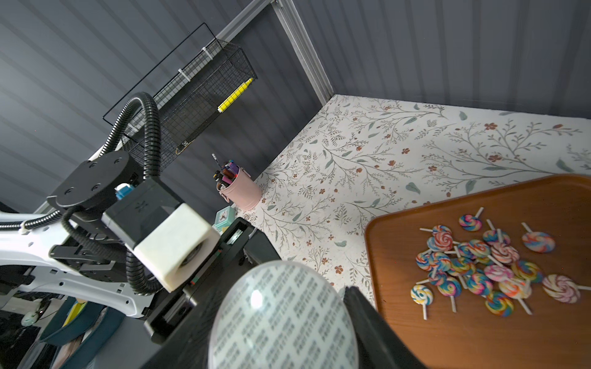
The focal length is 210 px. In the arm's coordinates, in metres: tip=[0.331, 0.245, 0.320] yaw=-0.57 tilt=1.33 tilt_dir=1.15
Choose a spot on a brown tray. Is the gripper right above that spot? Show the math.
Brown tray: pixel (468, 339)
Going straight down, the gripper lands at: (287, 299)
Error right in the picture ≈ 0.086 m
Error up in the picture ≈ 0.031 m, after correcting for the viewing angle (in raw pixels, the point is below the landing spot)
Picture right, in the arm's axes = (cos(yaw), sin(yaw)) = (cos(-0.57), sin(-0.57)) = (0.842, -0.540)
Picture up, in the arm's axes = (-sin(yaw), cos(yaw)) = (0.540, 0.842)
Move = error right × picture right + error up × picture up = 0.086 × (0.842, -0.540) + 0.031 × (0.540, 0.842) = (0.089, -0.020) m
Goal = tip + move = (0.331, 0.245) + (0.089, -0.020) = (0.420, 0.225) m
Distance to move = √(0.089² + (-0.020)²) = 0.091 m
Lined up (within 0.02 m)? 0.091 ≥ 0.02, so no
